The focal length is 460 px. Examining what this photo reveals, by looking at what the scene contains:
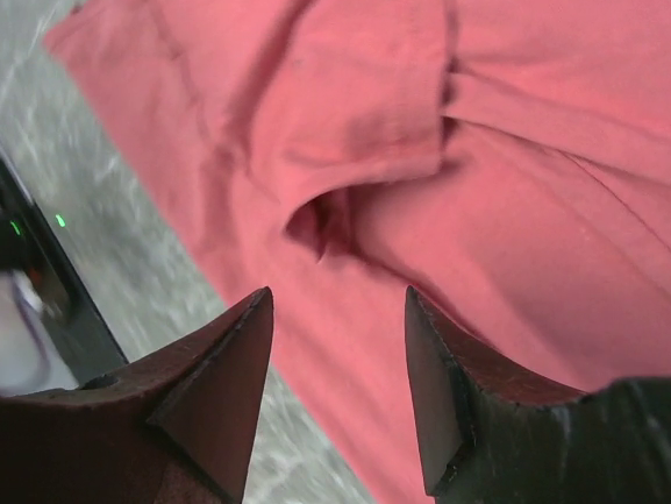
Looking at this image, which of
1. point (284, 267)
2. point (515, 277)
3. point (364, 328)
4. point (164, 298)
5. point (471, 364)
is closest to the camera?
point (471, 364)

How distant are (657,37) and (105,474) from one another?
16.8 cm

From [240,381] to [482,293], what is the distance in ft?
0.384

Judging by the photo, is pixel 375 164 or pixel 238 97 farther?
pixel 238 97

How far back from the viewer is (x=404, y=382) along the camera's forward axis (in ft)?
0.742

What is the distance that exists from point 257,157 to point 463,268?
124 millimetres

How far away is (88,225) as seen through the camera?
0.412m

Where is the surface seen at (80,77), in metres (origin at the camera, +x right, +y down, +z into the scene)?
(-0.171, -0.117, 0.308)

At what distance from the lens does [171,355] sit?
93mm

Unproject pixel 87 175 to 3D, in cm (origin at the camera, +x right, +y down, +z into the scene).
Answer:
(-21.0, -6.5, 39.2)

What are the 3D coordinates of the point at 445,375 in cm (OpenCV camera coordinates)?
(2.0, 2.2, 8.1)

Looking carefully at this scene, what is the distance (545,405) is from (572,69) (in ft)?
0.455

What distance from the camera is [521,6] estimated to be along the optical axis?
0.148 metres

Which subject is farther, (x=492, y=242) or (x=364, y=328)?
(x=364, y=328)

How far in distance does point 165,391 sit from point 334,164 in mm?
135

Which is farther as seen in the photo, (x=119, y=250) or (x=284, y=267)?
(x=119, y=250)

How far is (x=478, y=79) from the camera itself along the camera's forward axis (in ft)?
0.530

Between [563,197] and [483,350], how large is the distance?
0.295 feet

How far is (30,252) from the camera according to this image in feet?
1.568

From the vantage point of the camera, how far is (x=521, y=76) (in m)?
0.155

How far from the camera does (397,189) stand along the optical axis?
0.202 m

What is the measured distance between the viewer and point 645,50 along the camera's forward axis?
0.130 meters

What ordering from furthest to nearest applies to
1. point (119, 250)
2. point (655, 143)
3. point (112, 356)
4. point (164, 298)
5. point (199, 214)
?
1. point (112, 356)
2. point (119, 250)
3. point (164, 298)
4. point (199, 214)
5. point (655, 143)
